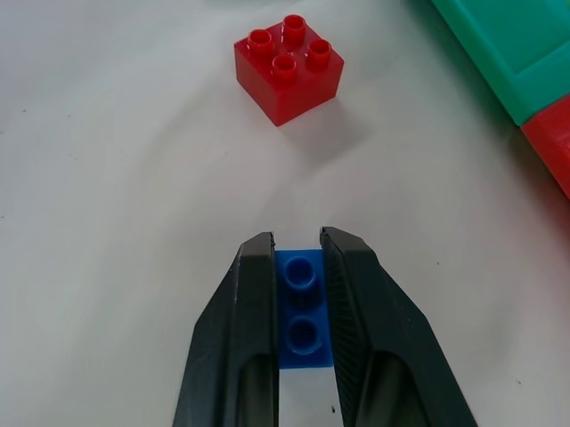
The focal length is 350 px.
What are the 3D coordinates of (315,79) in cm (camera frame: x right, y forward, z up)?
(1.3, 12.8, 4.9)

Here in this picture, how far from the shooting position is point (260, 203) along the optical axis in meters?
0.122

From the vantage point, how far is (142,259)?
11.3 cm

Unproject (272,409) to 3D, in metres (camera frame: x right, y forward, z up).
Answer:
(-0.001, 0.062, -0.035)

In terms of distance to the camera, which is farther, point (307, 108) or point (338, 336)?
point (307, 108)

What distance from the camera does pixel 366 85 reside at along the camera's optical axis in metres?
0.147

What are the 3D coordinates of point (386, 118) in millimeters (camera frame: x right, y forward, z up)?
(43, 140, 38)

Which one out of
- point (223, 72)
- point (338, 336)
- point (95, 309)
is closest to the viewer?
point (338, 336)

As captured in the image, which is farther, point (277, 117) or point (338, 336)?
point (277, 117)

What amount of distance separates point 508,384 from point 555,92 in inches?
3.70

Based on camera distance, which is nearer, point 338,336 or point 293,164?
point 338,336

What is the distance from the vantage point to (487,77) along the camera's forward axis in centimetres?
13.0

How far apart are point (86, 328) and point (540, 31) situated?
0.568 feet

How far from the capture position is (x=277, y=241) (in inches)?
4.45

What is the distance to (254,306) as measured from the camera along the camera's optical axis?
0.212 ft

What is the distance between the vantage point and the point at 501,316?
0.366 feet

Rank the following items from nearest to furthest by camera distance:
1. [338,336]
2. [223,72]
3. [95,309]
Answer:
[338,336], [95,309], [223,72]

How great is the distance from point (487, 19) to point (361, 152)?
65 mm

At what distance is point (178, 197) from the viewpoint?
122 mm

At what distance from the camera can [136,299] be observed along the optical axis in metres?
0.108

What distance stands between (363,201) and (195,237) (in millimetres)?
59

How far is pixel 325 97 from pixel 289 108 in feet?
0.059
